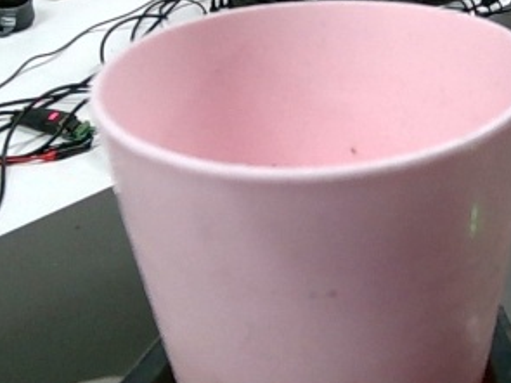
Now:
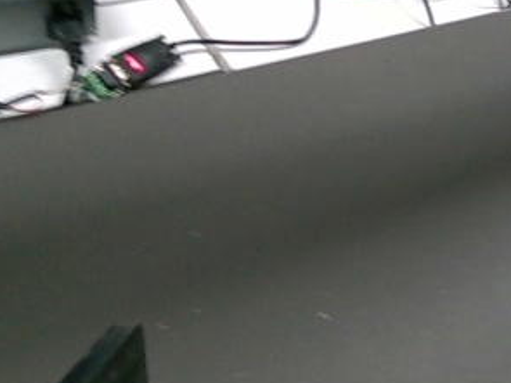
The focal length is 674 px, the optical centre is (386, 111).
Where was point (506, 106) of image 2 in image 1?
hidden
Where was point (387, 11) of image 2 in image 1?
[85, 171]
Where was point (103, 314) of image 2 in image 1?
out of view
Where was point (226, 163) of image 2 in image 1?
out of view
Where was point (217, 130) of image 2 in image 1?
out of view
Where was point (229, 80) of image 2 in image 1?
out of view
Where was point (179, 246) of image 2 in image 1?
out of view
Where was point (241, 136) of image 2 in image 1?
out of view
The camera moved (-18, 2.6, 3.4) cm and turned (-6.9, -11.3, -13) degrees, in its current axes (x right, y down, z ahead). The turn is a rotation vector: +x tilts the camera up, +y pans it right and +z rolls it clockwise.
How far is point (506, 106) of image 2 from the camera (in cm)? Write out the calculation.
Same point in image 1: hidden, so can't triangulate
Depth ≈ 67.9 cm
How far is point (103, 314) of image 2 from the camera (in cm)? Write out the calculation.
Same point in image 1: out of view, so can't triangulate
Depth ≈ 42.8 cm
